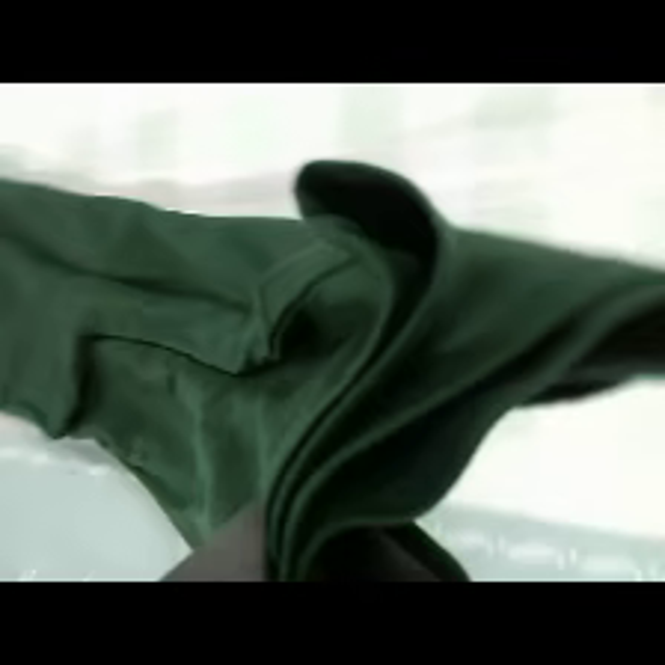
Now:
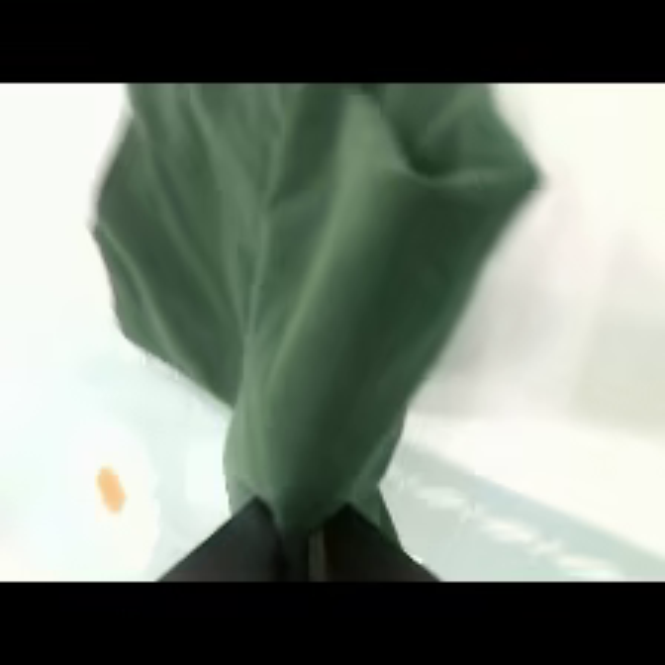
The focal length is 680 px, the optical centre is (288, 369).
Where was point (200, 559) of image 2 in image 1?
on the gripper
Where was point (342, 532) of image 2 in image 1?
on the gripper
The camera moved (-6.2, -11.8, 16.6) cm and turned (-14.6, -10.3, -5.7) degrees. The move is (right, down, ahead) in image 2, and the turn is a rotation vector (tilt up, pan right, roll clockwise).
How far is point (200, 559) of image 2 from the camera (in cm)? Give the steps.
Same point in image 1: it moves with the camera, so can't triangulate
Depth by eye: about 14.0 cm
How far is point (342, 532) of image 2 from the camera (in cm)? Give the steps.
Same point in image 1: it moves with the camera, so can't triangulate
Depth by eye: about 15.5 cm
